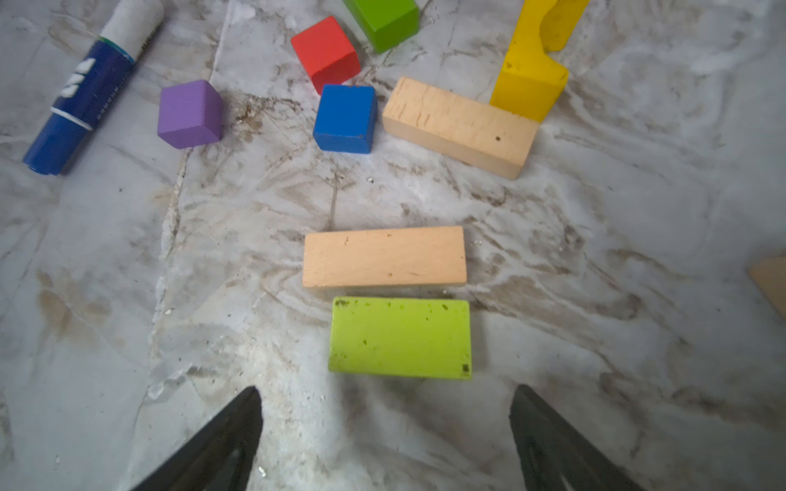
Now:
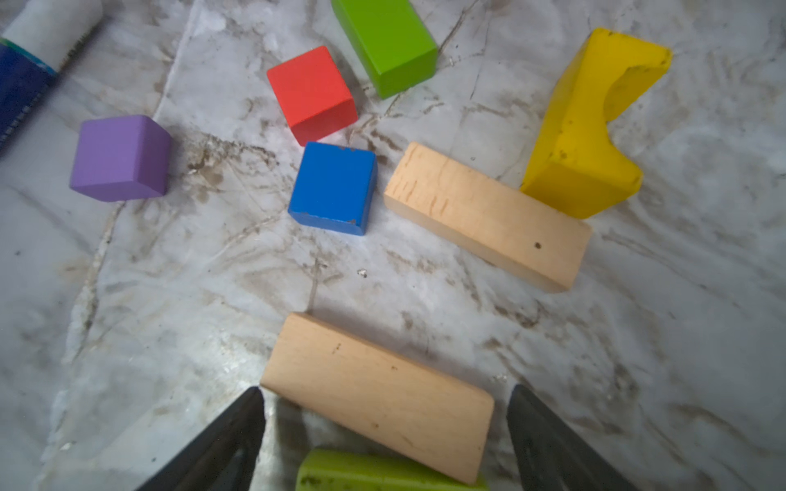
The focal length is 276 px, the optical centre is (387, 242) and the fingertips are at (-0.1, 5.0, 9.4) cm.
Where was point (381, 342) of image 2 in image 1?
[386, 225]
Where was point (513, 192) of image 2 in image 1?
[479, 104]
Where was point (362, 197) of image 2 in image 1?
[366, 120]
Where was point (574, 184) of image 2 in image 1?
[521, 88]
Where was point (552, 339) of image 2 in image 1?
[516, 213]
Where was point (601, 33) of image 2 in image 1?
out of view
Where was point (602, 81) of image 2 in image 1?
[539, 11]
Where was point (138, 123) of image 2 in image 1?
[201, 85]
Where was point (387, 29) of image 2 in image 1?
out of view
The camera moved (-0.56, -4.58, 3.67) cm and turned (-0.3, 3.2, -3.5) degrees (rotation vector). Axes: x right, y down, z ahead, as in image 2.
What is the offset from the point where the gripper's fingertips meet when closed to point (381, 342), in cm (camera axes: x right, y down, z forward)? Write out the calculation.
In image 1: (386, 225)
Lens distortion: small
Corrected for the turn = (386, 225) rotated by (0.3, -3.2, 3.5) degrees = (372, 223)
Shift in y = 223 - 342 = -119 px
Pixels from centre = 223 - 242 = -19 px
Depth = (focal length * move down - pixels from centre * move ahead) / shift = (276 * (-4.58) - (-19) * 3.67) / (-119) = (-1264.08 - (-69.73)) / (-119) = -1194.35 / (-119) = 10.0 cm
Right of the camera ~ -0.2 cm
Down from the camera ~ 3.4 cm
From the fingertips = (right, down, depth) - fingertips = (-0.2, 3.4, 10.0) - (-0.1, 5.0, 9.4) = (-0.1, -1.6, 0.6) cm
Between the fingers? maybe
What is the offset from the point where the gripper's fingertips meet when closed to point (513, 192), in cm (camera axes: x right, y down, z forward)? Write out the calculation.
In image 1: (479, 104)
Lens distortion: small, but non-square pixels can throw off triangulation
Depth by eye ~ 10.5 cm
Right of the camera = (x - centre x) * depth / focal length = (513 - 387) * 10.5 / 276 = 4.8 cm
Down from the camera = (y - centre y) * depth / focal length = (192 - 242) * 10.5 / 276 = -1.9 cm
From the fingertips = (right, down, depth) - fingertips = (4.8, -1.9, 10.5) - (-0.1, 5.0, 9.4) = (4.9, -6.9, 1.1) cm
Between the fingers? no
